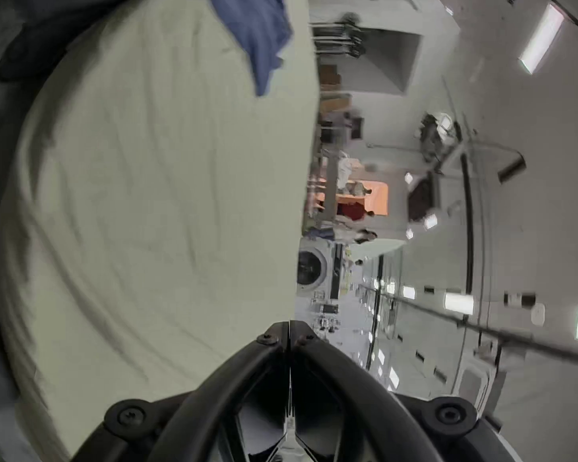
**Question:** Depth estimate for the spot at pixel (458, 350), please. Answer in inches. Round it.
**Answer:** It's about 213 inches away.

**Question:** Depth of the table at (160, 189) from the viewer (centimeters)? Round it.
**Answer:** The table at (160, 189) sits about 24 centimeters away.

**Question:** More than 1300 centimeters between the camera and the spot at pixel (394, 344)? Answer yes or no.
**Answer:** no

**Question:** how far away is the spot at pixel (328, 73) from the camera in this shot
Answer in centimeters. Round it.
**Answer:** Roughly 490 centimeters from the viewpoint.

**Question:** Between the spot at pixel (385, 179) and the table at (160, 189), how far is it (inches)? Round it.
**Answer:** Looks like 311 inches.

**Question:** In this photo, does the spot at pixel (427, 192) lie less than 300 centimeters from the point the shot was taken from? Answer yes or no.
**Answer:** no

